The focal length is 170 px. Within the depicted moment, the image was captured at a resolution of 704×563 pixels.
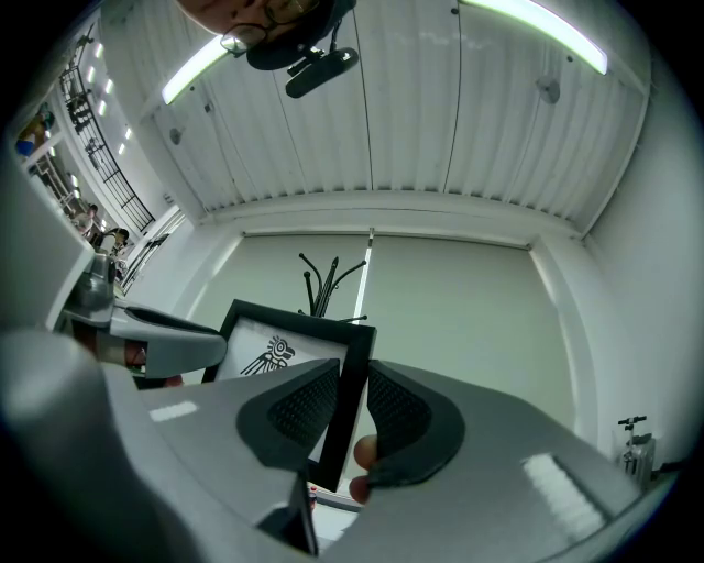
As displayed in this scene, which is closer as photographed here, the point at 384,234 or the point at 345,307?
the point at 345,307

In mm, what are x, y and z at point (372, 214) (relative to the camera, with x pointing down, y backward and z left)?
(-641, -1589, -155)

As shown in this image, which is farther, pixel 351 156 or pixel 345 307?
pixel 351 156

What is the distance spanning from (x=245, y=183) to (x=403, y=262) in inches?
83.47

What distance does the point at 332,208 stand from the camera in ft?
5.416

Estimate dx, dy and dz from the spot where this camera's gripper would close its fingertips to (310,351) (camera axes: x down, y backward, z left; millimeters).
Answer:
(2, -12, 28)

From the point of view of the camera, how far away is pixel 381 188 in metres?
1.585

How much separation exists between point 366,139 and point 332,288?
1.377 meters

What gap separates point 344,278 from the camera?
1371mm

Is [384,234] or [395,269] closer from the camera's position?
[395,269]

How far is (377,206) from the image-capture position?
155.2 cm

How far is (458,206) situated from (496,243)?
1.880 feet

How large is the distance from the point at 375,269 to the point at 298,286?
26.60 inches

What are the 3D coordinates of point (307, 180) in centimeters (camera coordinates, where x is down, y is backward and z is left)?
(-108.3, -163.3, 54.3)

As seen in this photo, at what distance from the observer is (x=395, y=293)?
123.6cm

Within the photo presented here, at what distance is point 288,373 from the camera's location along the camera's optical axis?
0.077 meters

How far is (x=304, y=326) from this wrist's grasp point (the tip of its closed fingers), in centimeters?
4.3

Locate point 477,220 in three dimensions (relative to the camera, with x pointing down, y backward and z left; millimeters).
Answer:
(-577, -1370, -1188)

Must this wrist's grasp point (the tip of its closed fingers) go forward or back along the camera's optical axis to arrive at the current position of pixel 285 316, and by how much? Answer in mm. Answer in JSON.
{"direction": "forward", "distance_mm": 27}

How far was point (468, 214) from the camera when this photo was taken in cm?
138.3

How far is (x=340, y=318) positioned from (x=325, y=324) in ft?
3.532

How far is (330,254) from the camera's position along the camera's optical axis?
1569 millimetres

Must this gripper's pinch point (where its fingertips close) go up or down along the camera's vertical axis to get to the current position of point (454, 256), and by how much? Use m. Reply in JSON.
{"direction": "up", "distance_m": 0.257}

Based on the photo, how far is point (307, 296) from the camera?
131.7 centimetres

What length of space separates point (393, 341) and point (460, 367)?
456 mm
